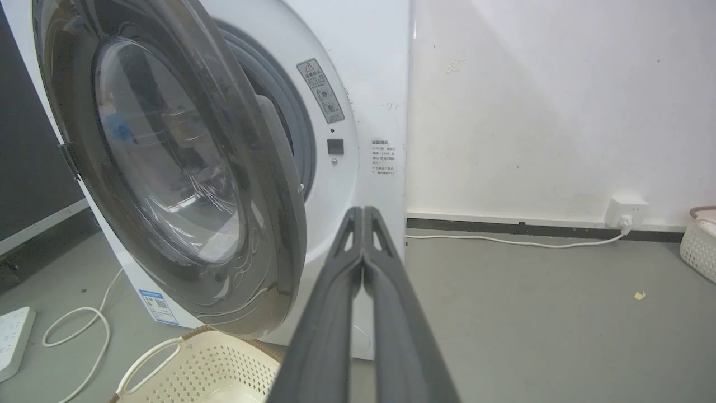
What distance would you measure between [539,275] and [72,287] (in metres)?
1.451

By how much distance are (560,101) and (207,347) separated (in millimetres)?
1057

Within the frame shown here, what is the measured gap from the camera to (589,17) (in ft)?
2.175

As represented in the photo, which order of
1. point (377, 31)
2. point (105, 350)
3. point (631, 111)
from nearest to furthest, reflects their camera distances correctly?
1. point (377, 31)
2. point (105, 350)
3. point (631, 111)

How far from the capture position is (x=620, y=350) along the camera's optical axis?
570 mm

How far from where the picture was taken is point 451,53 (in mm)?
773

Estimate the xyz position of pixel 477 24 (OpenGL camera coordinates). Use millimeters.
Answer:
(326, 472, -728)

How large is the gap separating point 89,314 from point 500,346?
42.73 inches

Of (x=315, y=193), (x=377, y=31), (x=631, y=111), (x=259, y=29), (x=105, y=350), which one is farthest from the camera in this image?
(x=631, y=111)

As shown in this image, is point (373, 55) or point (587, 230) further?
point (587, 230)

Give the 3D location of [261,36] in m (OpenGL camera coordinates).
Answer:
(-0.116, 0.200, -0.333)

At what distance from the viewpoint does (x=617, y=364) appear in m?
0.545

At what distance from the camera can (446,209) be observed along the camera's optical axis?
97.4 cm

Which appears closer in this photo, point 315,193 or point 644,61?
point 315,193

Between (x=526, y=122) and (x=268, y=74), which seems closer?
(x=268, y=74)

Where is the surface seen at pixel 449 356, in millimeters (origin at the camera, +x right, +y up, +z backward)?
(203, -343, -592)

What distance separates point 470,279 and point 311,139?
64.6 centimetres

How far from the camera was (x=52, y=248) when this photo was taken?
1.054m

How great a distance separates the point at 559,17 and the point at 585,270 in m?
0.701

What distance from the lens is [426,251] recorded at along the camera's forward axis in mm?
913

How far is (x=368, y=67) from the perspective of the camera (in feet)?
1.013

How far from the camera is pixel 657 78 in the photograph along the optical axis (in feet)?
2.228

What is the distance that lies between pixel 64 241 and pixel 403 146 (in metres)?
1.510
